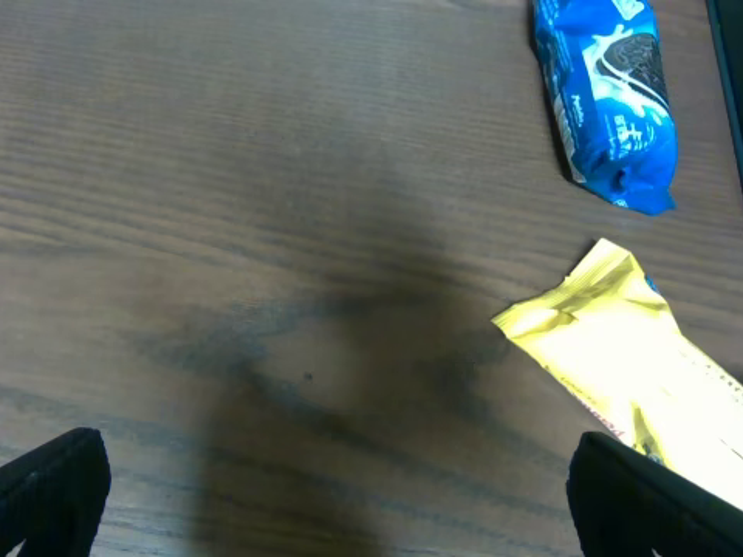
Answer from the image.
In a horizontally flipped print of this photo, which half, left or right, should you tell a friend to check for the blue Oreo pack?
[A] right [B] left

[B]

Would the blue Oreo pack be right of centre in a horizontally flipped copy of this image?
[A] yes [B] no

[B]

After mirroring the image top-to-bottom, which would appear higher, the blue Oreo pack or the yellow packet located at column 731, row 435?
[A] the yellow packet [B] the blue Oreo pack

[A]

Say someone nudges the yellow packet located at column 731, row 435 straight toward the middle of the picture. Would it slide left or right?
[A] right [B] left

[B]

